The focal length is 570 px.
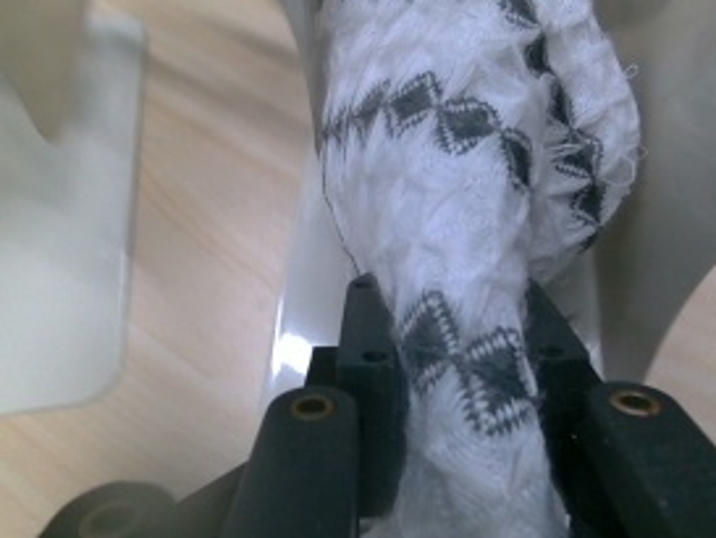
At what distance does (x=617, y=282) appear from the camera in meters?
0.141

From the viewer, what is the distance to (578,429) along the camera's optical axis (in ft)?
0.246

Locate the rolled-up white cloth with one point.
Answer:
(462,166)

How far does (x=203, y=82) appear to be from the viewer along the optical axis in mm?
192

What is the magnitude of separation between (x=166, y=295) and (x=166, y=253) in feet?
0.043

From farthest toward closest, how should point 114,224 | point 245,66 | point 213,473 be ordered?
point 245,66
point 114,224
point 213,473

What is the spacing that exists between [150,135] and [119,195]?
0.024 meters

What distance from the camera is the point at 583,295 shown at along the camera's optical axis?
15.0 cm

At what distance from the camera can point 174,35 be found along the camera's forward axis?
0.203m

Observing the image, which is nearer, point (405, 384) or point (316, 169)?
point (405, 384)

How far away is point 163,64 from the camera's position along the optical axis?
0.643ft

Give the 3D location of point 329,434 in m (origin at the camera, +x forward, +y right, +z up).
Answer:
(0.068, -0.003, -0.020)

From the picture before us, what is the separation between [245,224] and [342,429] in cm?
10.6

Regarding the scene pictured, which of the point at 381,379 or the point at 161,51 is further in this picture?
the point at 161,51

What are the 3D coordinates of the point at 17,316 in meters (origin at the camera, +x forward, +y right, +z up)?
(0.153, -0.090, -0.013)

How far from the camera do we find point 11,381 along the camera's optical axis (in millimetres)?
145

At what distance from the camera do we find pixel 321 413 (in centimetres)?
7.3

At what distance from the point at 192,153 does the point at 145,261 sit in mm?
38
